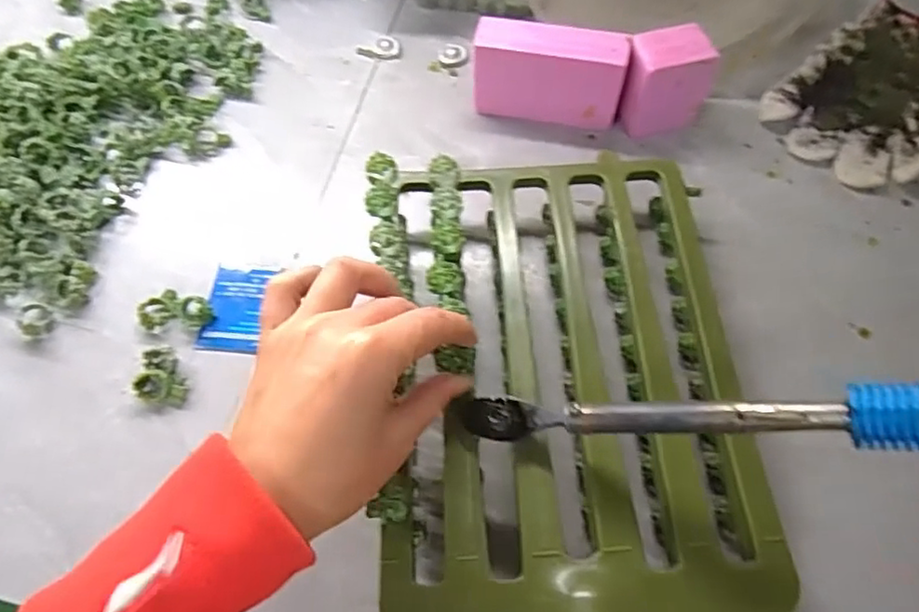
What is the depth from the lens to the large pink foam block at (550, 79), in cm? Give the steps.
Opposite edges: (471, 60), (625, 80)
Physical size parallel to the image plane ≈ 11.6 cm
Size in pixels = √((625 - 471)² + (80 - 60)²) = 155 px
Focal length ≈ 630 px
Distance = focal length × physical size / size in pixels = 630 × 11.6 / 155 = 47.1 cm
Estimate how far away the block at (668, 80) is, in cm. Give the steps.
Opposite edges: (668, 27), (668, 130)
Physical size parallel to the image plane ≈ 7.7 cm
Size in pixels = 130 - 27 = 103 px
Distance = focal length × physical size / size in pixels = 630 × 7.7 / 103 = 47.1 cm
